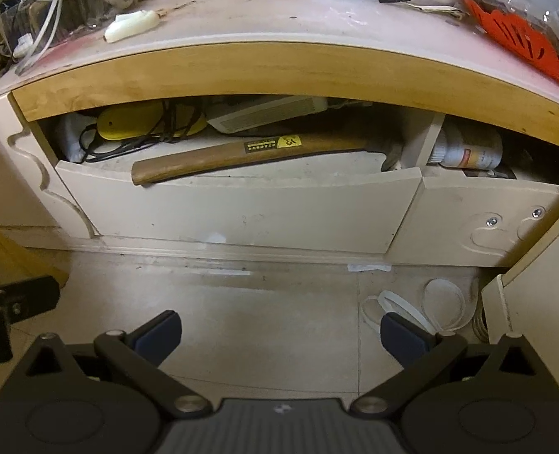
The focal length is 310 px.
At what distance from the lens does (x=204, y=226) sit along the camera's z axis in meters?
0.409

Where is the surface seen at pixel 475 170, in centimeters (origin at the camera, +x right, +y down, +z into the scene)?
(26.4, -8.0, 35.5)

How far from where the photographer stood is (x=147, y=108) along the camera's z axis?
35.2cm

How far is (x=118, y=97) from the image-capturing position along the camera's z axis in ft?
0.806

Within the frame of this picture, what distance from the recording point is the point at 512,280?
0.332 metres

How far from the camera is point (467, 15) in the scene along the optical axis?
29.7 centimetres

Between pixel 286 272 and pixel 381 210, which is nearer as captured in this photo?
pixel 381 210

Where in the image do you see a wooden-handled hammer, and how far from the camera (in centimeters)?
(240, 154), 33.9 centimeters

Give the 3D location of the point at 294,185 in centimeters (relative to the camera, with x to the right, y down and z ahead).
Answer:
(1.6, -4.6, 34.0)

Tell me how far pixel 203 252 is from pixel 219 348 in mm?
150

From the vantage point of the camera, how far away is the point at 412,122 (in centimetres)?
31.4

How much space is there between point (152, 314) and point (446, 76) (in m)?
0.498

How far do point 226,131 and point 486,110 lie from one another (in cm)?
30.5

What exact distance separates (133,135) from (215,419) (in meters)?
0.393

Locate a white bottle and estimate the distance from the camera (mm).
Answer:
(468, 151), 321 mm

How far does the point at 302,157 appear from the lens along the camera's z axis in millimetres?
366

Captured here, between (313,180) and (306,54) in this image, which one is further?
(313,180)

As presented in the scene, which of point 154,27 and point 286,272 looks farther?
point 286,272

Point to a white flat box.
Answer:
(265, 113)

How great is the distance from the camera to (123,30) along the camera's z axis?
21.5 cm

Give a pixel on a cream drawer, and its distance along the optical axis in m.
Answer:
[240,213], 0.380 m
